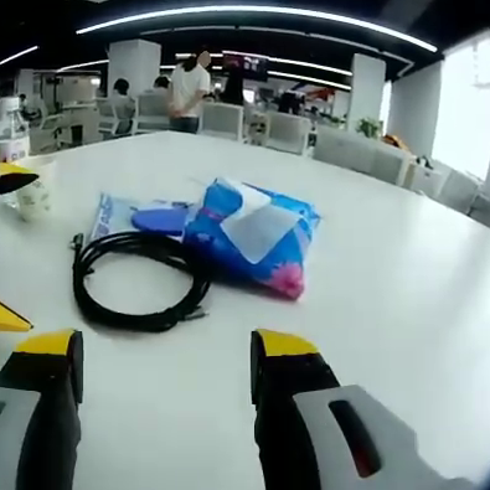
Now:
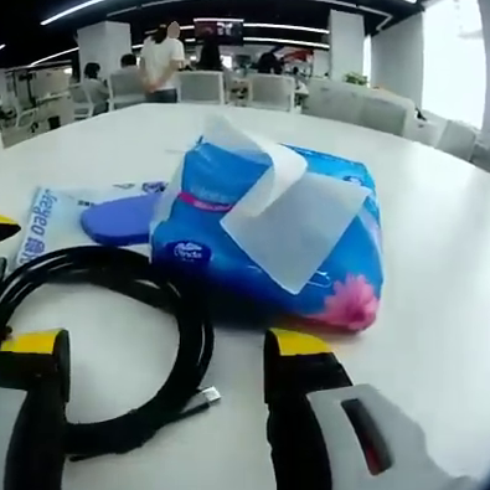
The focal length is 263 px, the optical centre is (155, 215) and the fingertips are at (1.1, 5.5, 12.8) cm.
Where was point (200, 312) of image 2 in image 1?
[207, 272]
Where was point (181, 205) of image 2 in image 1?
[202, 214]
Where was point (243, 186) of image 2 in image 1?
[233, 208]
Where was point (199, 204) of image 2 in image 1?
[210, 215]
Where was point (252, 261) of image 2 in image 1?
[234, 245]
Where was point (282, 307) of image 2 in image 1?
[247, 273]
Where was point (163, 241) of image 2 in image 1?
[190, 231]
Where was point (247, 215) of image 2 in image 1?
[233, 222]
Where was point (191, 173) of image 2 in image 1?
[209, 198]
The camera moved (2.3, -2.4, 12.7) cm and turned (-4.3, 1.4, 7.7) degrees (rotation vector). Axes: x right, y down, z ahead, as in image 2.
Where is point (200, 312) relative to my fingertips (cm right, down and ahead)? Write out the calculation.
Same point in image 1: (207, 272)
Lens distortion: small
Without the rotation = (207, 272) rotated by (4.3, -1.4, -7.7) degrees = (205, 245)
Parallax in y = 245 - 312 = -67 px
Pixels from centre = 245 - 215 = 30 px
Depth = (focal length * move down - pixels from centre * move ahead) / parallax = (263 * (-2.4) - 30 * 12.7) / (-67) = (-631.2 - 381) / (-67) = -1012.2 / (-67) = 15.1 cm
Right of the camera ~ 2.7 cm
Down from the camera ~ 5.9 cm
From the fingertips = (right, down, depth) - fingertips = (2.7, 5.9, 15.1) - (1.1, 5.5, 12.8) = (1.6, 0.4, 2.3) cm
If I closed now, would that point be between the fingertips? no
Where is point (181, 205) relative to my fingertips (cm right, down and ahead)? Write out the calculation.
Same point in image 1: (202, 214)
Lens distortion: small
Without the rotation = (202, 214) rotated by (4.3, -1.4, -7.7) degrees = (194, 188)
Parallax in y = 188 - 205 = -17 px
Pixels from centre = 188 - 215 = -27 px
Depth = (focal length * move down - pixels from centre * move ahead) / parallax = (263 * (-2.4) - (-27) * 12.7) / (-17) = (-631.2 - (-342.9)) / (-17) = -288.3 / (-17) = 17.0 cm
Right of the camera = (x - centre x) * depth / focal length = (181 - 155) * 17.0 / 263 = 1.7 cm
Down from the camera = (y - centre y) * depth / focal length = (205 - 215) * 17.0 / 263 = -0.6 cm
From the fingertips = (right, down, depth) - fingertips = (1.7, -0.6, 17.0) - (1.1, 5.5, 12.8) = (0.6, -6.1, 4.2) cm
If I closed now, would that point be between the fingertips? no
